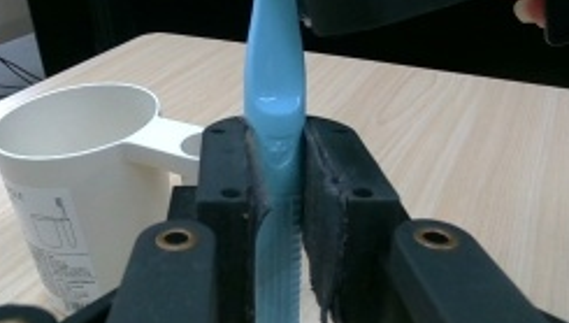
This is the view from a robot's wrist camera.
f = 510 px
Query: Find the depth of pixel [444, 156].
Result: 37.3 centimeters
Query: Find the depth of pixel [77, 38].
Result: 136.1 centimeters
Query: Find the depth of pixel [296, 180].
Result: 9.3 centimeters
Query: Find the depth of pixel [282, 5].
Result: 8.3 centimeters
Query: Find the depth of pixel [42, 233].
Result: 21.0 centimeters
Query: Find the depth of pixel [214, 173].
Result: 8.0 centimeters
